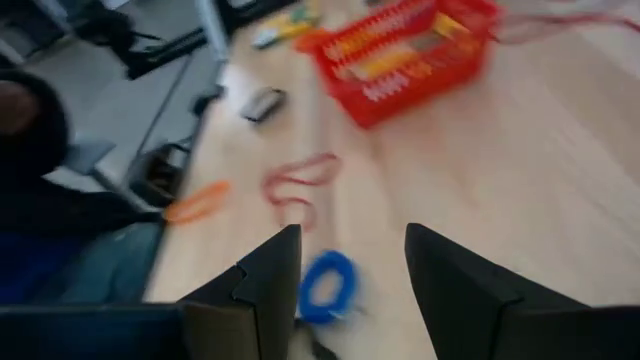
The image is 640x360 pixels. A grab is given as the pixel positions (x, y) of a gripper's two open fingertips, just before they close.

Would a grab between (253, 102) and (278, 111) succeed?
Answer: Yes

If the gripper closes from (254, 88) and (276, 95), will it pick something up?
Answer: No

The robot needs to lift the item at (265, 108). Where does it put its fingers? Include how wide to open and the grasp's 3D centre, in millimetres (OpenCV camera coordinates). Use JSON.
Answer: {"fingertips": [[237, 119], [295, 90]], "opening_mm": 84, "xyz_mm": [-70, -96, 412]}

